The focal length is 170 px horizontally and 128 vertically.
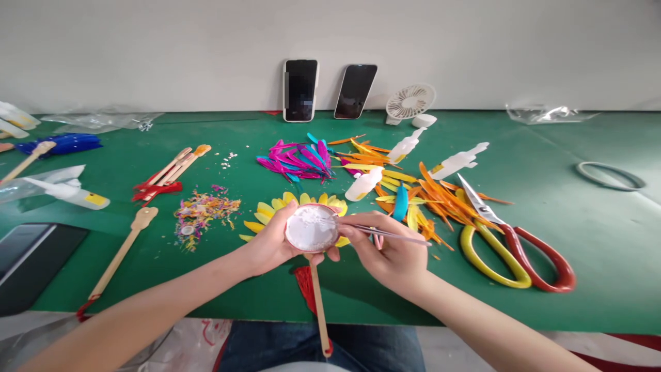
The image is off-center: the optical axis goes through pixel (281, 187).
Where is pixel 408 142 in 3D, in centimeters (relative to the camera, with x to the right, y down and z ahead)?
(22.7, -10.7, 29.8)

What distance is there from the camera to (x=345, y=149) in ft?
1.265

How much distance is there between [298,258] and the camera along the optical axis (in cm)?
23.2

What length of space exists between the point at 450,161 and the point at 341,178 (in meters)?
0.185

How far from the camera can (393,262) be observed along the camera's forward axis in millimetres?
142

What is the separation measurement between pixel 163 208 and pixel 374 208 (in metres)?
0.371

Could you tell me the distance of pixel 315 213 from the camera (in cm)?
20.0

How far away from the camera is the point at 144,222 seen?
0.278 metres

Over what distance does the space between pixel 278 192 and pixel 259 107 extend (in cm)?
39.8

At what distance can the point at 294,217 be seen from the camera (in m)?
0.194

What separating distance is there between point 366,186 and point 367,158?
0.491ft

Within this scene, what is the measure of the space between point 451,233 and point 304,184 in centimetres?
24.6

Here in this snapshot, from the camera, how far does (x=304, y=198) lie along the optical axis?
0.983 ft

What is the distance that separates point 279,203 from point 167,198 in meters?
0.213

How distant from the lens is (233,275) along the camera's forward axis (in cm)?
17.2

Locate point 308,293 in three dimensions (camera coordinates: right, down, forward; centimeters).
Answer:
(3.2, 16.9, 20.0)

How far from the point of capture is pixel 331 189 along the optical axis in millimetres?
312

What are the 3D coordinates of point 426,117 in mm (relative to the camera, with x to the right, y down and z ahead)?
(380, -245, 436)
